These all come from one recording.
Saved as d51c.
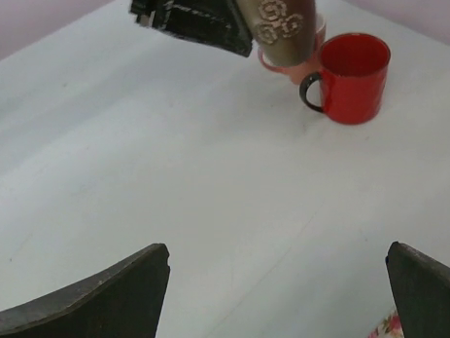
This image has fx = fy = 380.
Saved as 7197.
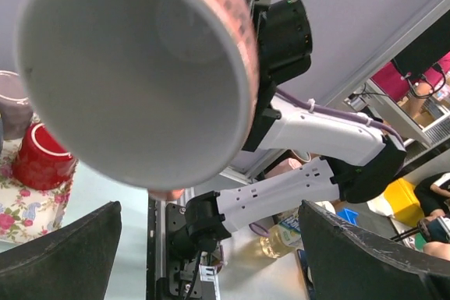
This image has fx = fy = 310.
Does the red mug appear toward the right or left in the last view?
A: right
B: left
B: left

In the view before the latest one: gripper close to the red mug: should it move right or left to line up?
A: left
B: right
B: right

